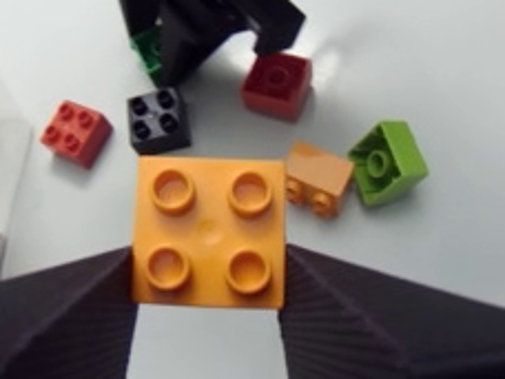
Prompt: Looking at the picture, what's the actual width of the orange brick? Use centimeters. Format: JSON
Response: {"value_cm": 3}

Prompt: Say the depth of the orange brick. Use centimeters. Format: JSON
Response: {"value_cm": 10}

